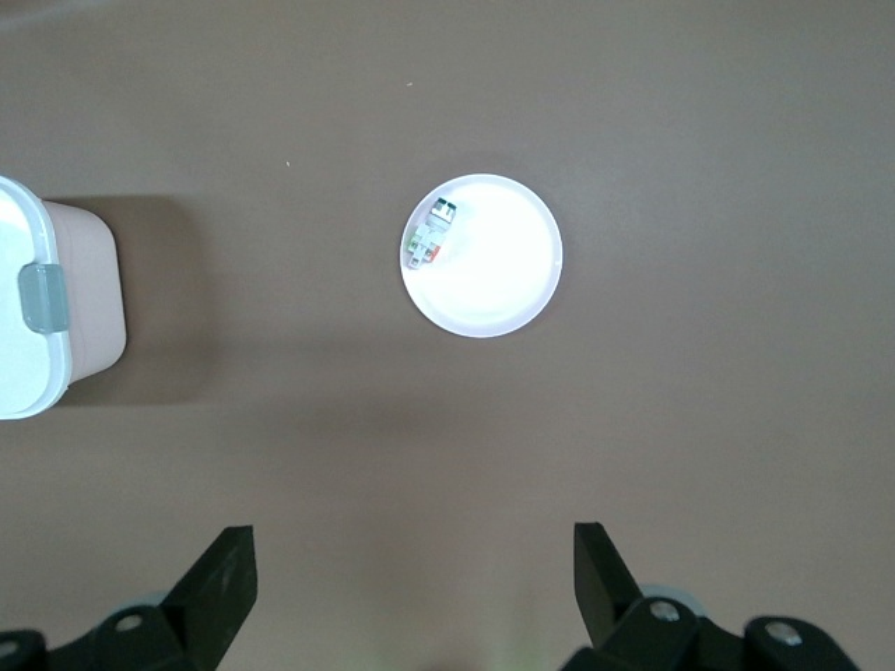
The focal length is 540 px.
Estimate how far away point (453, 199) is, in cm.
62.1
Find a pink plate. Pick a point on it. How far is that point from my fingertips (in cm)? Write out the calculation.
Where the fingertips would meet: pixel (415, 534), depth ≈ 16.4 cm
Pink plate: pixel (495, 273), depth ≈ 63.5 cm
Forward = object depth − fingertip depth = 63.5 − 16.4 = 47.1 cm
Right of the fingertips ≈ 6.3 cm
Down from the fingertips ≈ -13.5 cm
Straight-line distance = √(forward² + right² + down²) = √(47.1² + 6.3² + (-13.5)²) = 49.4 cm
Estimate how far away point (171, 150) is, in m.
0.637
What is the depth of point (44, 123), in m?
0.640
